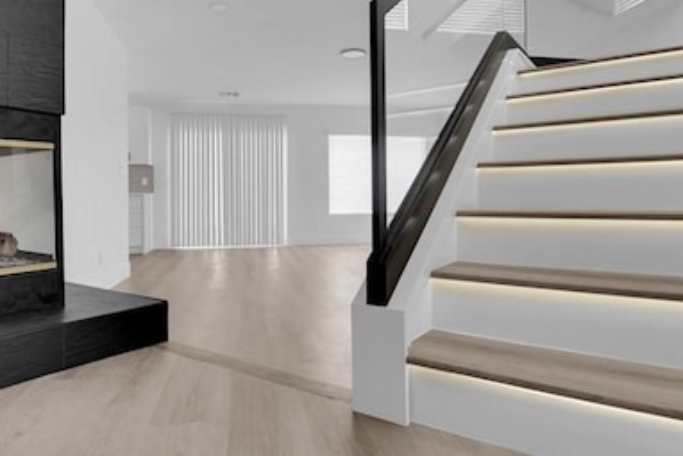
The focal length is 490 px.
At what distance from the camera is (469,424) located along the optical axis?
1.47 m

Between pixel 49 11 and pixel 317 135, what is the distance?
6.87 metres

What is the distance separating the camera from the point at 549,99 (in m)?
2.32

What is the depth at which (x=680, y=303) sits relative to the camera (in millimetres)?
1356

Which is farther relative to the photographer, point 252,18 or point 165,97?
point 165,97

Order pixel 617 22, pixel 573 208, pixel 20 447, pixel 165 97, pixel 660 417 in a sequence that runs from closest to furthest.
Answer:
pixel 660 417 → pixel 20 447 → pixel 573 208 → pixel 617 22 → pixel 165 97

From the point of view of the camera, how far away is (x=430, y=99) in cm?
235

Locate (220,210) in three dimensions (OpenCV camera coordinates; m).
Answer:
(-2.06, -0.32, 8.34)

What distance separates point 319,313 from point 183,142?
5736mm

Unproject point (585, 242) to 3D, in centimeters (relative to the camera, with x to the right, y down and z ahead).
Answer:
(82, 4, 169)

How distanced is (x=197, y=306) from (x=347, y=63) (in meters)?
3.74

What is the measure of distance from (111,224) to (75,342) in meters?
2.71

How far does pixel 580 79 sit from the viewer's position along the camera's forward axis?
2438mm

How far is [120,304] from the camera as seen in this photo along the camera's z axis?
2.36m

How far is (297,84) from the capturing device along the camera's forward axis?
696cm

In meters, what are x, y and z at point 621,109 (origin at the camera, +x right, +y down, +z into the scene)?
(1.21, -0.52, 2.14)

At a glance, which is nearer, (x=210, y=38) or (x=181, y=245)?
(x=210, y=38)

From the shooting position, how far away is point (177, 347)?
2.38 meters

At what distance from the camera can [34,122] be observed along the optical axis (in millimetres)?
2138

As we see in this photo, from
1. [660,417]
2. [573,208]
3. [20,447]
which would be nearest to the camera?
[660,417]

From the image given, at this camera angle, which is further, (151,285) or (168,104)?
(168,104)

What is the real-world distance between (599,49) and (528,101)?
2318 millimetres

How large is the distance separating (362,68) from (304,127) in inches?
109
